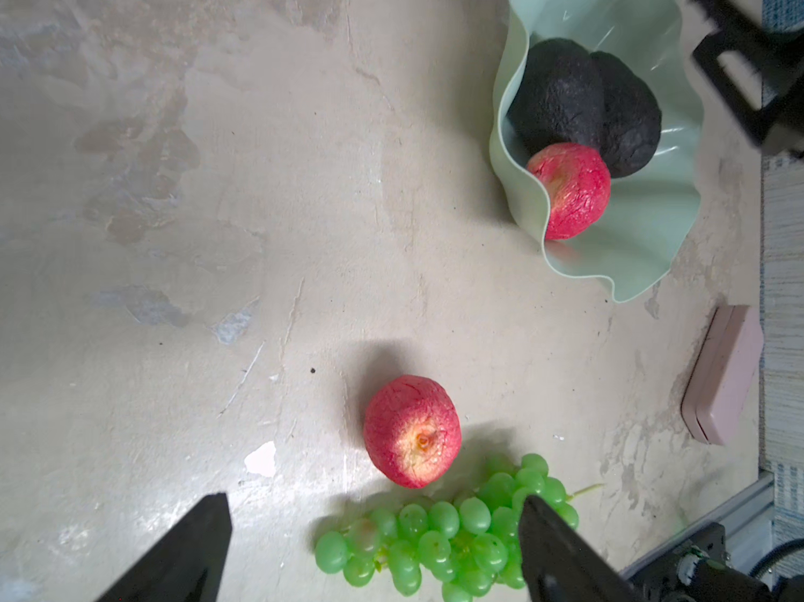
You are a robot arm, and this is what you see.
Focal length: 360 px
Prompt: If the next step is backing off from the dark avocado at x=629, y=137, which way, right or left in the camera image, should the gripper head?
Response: left

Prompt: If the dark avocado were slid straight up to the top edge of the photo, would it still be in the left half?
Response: no

